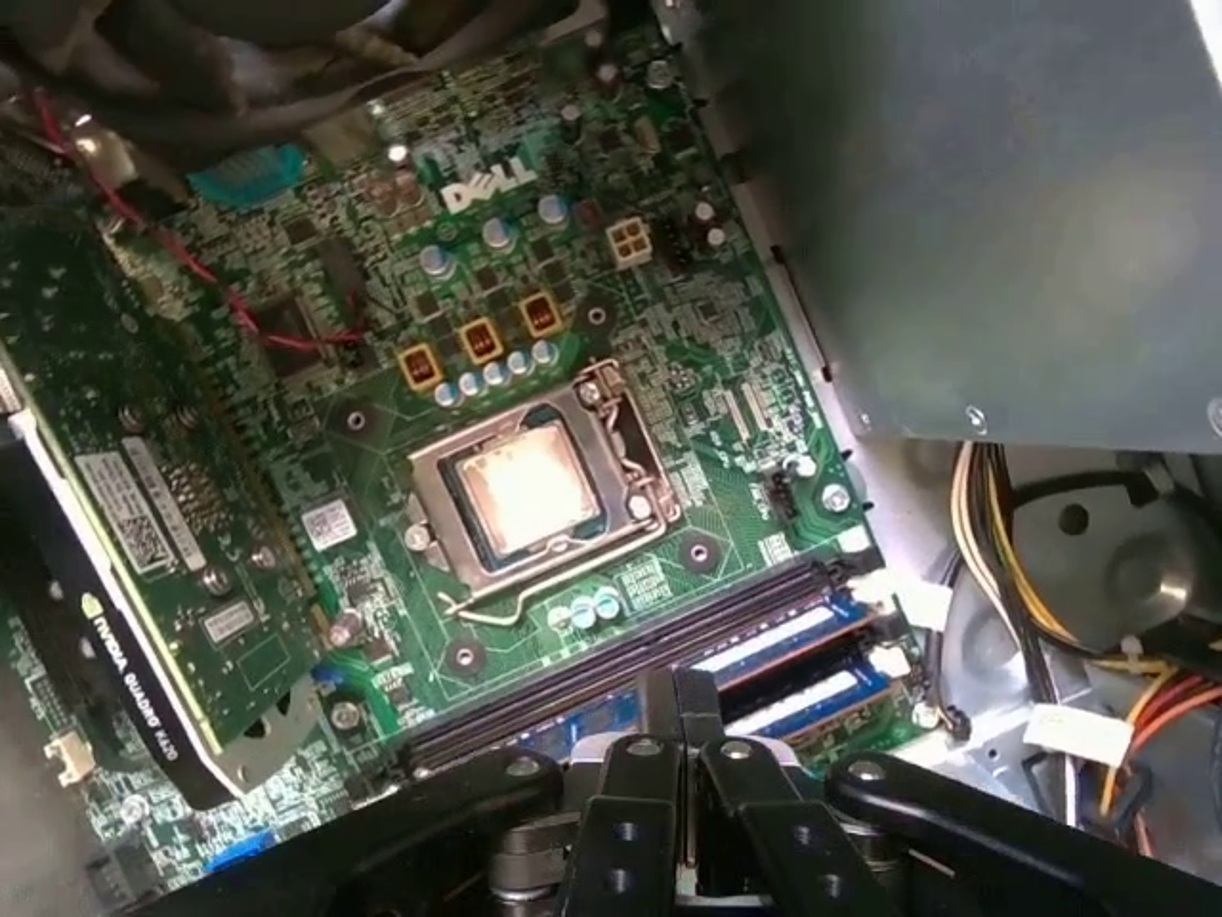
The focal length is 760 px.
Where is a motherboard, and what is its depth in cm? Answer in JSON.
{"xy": [478, 430], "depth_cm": 21.4}
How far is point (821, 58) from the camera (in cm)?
15.5
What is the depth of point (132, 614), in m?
0.147
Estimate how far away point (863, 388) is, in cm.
20.8
